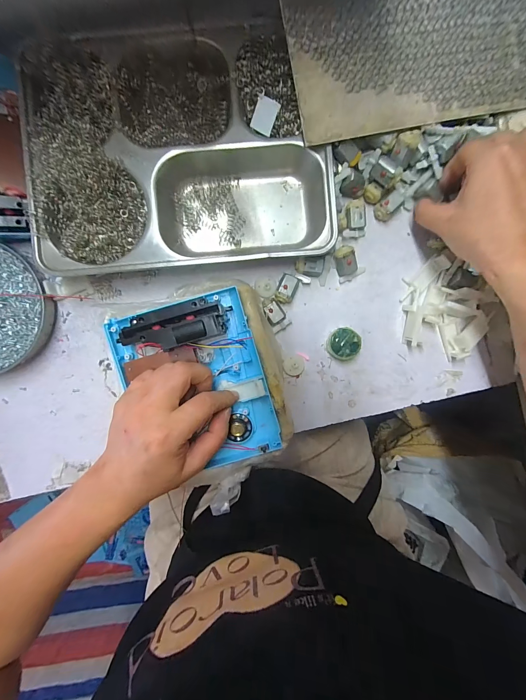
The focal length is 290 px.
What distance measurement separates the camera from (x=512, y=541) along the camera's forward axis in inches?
20.61

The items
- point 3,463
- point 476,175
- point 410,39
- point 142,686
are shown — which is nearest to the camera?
point 142,686

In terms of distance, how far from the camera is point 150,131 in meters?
0.28

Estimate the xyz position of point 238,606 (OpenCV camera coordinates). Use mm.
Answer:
(-16, 162, 185)

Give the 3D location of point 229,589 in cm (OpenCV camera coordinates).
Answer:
(-2.4, 17.0, 20.8)

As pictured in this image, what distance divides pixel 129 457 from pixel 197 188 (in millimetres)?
264

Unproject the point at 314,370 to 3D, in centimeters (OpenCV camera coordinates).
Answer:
(5.7, 2.2, 32.4)

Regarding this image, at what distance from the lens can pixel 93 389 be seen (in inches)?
12.72

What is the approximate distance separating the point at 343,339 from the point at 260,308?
0.302 feet

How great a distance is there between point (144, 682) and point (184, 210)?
14.21 inches

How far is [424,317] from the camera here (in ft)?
1.02

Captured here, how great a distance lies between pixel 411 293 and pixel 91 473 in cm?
35.5

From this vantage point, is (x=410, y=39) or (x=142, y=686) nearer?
(x=142, y=686)

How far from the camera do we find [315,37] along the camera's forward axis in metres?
0.25

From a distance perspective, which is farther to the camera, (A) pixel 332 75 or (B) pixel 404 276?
(B) pixel 404 276

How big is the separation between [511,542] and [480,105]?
66.9 centimetres

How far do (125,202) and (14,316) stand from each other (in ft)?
0.55

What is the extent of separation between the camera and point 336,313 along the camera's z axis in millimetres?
322

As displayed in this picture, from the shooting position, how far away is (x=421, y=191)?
297 mm

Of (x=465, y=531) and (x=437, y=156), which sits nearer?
(x=437, y=156)

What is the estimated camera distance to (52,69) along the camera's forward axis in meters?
0.26

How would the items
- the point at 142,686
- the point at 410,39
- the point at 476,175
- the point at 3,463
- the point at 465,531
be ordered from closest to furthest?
the point at 142,686 → the point at 476,175 → the point at 410,39 → the point at 3,463 → the point at 465,531

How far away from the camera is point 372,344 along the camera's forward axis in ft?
1.05
